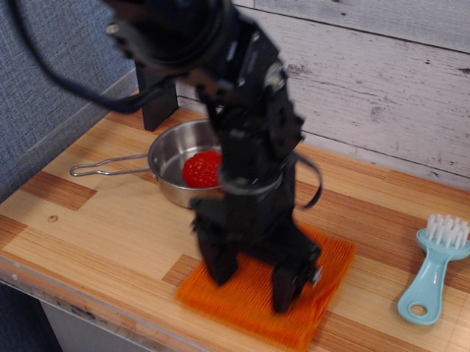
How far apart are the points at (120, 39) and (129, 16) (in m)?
0.042
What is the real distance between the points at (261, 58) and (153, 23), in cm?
7.8
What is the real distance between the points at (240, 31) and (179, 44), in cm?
5.2
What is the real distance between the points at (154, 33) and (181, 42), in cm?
1.3
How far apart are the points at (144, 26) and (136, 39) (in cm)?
1.1
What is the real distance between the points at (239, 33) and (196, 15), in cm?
4.7
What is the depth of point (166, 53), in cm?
24.7
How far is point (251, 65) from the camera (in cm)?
29.2
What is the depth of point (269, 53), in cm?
30.5
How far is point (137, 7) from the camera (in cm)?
22.0
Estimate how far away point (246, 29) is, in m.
0.290
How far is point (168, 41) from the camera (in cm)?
24.5
